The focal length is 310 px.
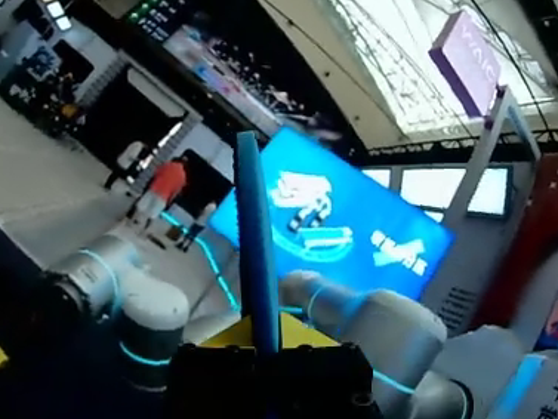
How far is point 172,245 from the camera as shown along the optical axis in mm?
6146

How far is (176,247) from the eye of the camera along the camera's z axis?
6182mm

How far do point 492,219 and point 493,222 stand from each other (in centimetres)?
4.0

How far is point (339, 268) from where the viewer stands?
4.619ft

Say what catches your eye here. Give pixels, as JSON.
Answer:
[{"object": "insole", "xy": [256, 261]}]

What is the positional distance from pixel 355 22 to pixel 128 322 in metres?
6.235

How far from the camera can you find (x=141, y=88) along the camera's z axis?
19.833ft

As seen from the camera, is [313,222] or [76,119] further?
[76,119]

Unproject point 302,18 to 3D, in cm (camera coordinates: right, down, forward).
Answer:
(47.6, -372.6, 531.0)

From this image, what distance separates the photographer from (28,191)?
9.288ft

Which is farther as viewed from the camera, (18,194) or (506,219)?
(18,194)

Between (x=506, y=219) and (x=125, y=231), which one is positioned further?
(x=125, y=231)

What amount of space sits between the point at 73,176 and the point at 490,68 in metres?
5.971

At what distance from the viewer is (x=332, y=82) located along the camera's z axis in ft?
19.520

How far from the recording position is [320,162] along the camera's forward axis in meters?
1.527

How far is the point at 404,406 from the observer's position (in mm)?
296

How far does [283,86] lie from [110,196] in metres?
4.370

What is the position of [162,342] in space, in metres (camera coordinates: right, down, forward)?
(-0.163, 0.189, 0.391)
